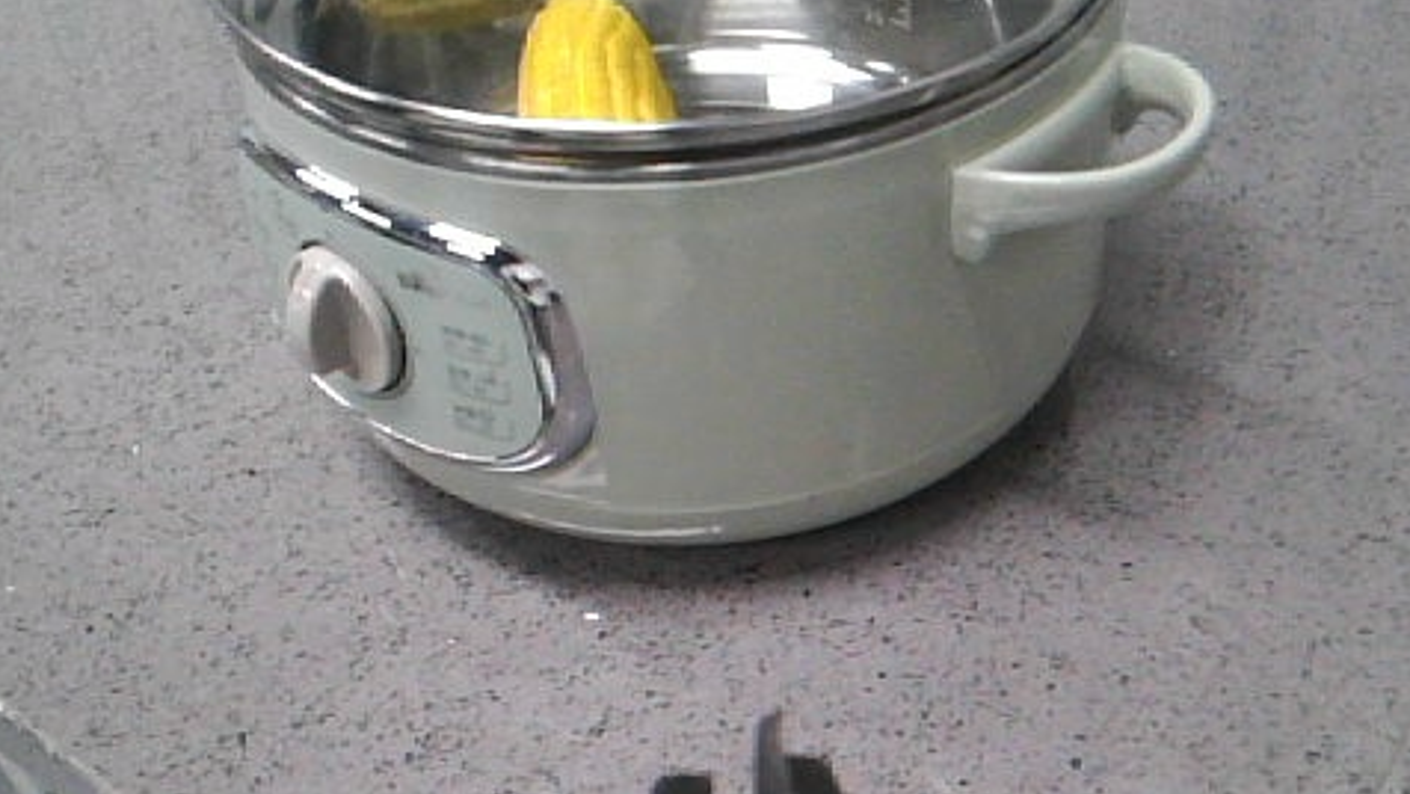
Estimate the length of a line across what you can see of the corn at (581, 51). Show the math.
Real span ≈ 3.9 cm
Edges: (525, 51), (653, 51)
Span in the image = 653 - 525 = 128 px
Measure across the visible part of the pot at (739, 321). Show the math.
Real span ≈ 22.7 cm
Edges: (244, 173), (1186, 173)
Span in the image = 1186 - 244 = 942 px
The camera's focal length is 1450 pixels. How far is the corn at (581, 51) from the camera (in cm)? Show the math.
Depth = focal length × real span / span in the image = 1450 × 3.9 / 128 = 44.2 cm
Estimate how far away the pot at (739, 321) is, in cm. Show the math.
Depth = focal length × real span / span in the image = 1450 × 22.7 / 942 = 34.9 cm
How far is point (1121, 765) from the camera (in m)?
0.357
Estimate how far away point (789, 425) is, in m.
0.361
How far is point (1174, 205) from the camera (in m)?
0.520
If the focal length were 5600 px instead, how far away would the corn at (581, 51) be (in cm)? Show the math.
Depth = focal length × real span / span in the image = 5600 × 3.9 / 128 = 170.6 cm
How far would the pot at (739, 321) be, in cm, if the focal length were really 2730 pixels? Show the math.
Depth = focal length × real span / span in the image = 2730 × 22.7 / 942 = 65.8 cm
